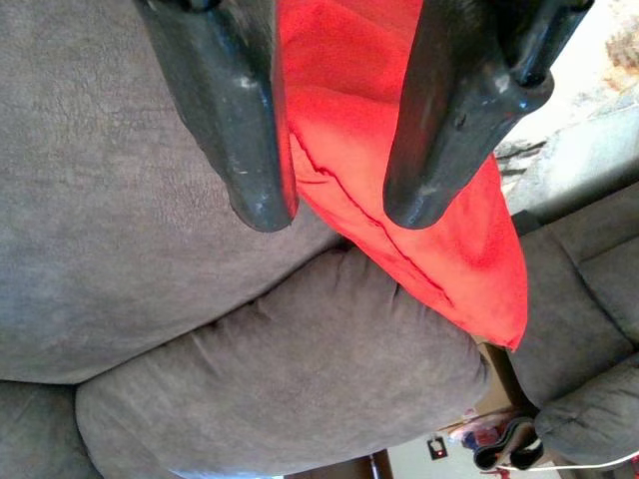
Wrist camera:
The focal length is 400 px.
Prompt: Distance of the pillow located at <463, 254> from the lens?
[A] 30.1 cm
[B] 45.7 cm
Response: [A]

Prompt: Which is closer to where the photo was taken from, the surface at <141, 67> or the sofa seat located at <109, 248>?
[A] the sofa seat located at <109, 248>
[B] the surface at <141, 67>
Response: [B]

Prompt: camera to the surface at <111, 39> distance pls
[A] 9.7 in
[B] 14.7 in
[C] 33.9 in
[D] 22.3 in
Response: [A]

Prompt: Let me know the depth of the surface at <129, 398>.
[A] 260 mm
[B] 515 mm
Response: [B]

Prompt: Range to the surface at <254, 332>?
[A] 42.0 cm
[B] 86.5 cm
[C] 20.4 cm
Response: [A]

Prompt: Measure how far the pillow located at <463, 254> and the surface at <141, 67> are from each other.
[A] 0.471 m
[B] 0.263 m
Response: [B]

